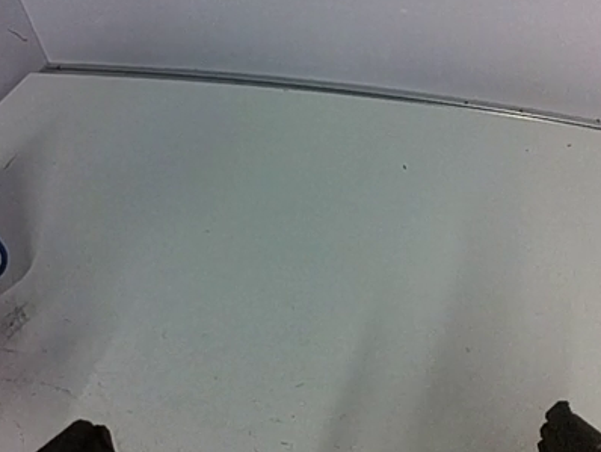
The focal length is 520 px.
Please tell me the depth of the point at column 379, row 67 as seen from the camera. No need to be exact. 0.57 m.
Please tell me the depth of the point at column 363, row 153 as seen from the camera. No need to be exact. 0.50 m.
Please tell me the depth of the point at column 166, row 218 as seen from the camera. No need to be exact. 0.49 m.
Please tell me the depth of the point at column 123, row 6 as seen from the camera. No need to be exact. 0.65 m.
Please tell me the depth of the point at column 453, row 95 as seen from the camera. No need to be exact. 0.56 m.
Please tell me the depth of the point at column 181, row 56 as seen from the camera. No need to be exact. 0.68 m.
